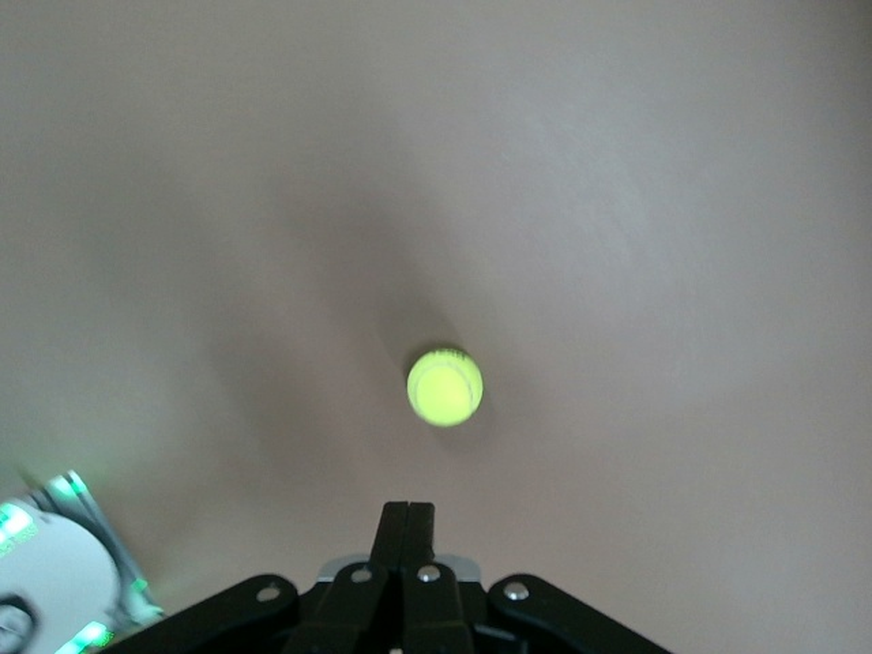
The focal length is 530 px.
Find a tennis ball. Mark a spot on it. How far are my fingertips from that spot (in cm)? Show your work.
Where the fingertips would meet: pixel (407, 532), depth ≈ 16.4 cm
Tennis ball: pixel (444, 390), depth ≈ 44.1 cm
Forward = object depth - fingertip depth = 44.1 - 16.4 = 27.7 cm
Right of the fingertips ≈ 1.4 cm
Down from the fingertips ≈ -1.4 cm
Straight-line distance = sqrt(forward^2 + right^2 + down^2) = sqrt(27.7^2 + 1.4^2 + (-1.4)^2) = 27.8 cm
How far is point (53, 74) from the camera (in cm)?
44.6
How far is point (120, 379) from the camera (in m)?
0.511
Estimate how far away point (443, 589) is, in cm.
11.2
